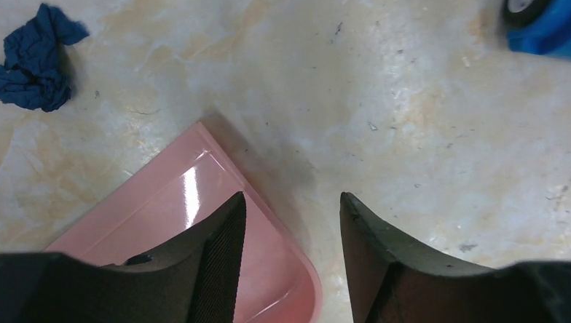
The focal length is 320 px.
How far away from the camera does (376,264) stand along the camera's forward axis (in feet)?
0.276

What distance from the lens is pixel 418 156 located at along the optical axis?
6.92 inches

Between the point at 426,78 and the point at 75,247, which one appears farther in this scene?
the point at 75,247

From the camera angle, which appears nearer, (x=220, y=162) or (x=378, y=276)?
(x=378, y=276)

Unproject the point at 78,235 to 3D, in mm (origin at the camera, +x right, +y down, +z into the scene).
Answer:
(-118, 42, 181)

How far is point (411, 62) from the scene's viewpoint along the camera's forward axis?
158mm

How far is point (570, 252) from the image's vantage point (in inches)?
8.01

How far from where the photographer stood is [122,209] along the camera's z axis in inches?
6.97

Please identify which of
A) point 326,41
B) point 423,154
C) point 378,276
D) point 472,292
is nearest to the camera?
point 472,292

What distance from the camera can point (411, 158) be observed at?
6.92 inches

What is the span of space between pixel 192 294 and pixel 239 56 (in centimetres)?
11.7

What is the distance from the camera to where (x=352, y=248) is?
115 mm

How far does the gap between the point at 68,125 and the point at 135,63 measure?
0.158 feet

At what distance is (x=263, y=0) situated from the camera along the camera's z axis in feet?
0.479

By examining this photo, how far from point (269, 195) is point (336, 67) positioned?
78mm

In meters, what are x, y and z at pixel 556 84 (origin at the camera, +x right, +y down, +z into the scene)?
(0.148, -0.042, 0.166)

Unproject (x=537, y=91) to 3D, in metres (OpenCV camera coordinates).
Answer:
(0.138, -0.038, 0.166)

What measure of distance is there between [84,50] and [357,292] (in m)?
0.160

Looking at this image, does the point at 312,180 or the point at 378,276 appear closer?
the point at 378,276

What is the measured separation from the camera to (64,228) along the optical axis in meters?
0.179

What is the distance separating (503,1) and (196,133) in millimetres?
167

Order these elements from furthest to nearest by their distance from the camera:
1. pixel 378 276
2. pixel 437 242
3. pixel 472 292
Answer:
pixel 437 242
pixel 378 276
pixel 472 292

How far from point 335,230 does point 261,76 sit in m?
0.099
